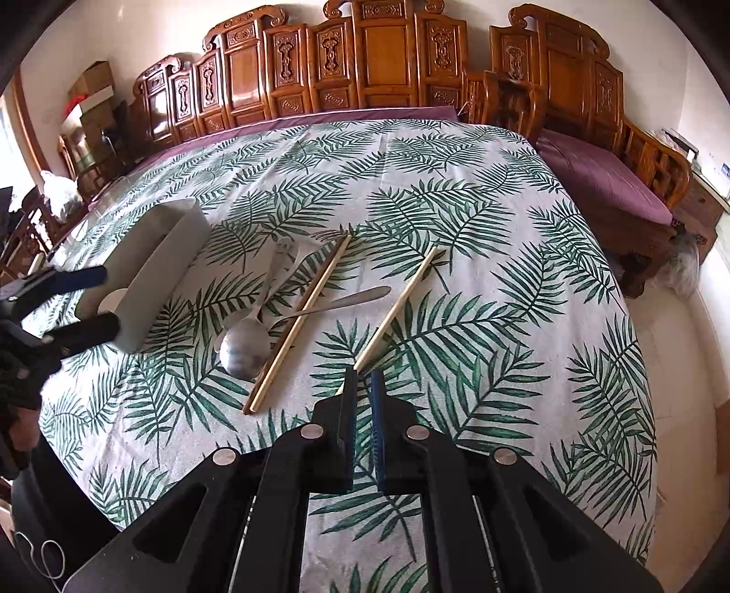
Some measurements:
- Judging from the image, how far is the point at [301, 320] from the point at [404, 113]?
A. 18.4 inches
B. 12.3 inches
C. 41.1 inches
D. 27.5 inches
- C. 41.1 inches
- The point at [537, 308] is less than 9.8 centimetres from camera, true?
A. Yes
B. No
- B. No
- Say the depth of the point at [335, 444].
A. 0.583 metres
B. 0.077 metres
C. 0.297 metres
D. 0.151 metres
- B. 0.077 metres
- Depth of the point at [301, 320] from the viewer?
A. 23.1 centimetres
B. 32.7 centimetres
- A. 23.1 centimetres
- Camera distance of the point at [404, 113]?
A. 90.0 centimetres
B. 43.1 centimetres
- A. 90.0 centimetres
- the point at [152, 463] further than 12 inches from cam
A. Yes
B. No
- B. No
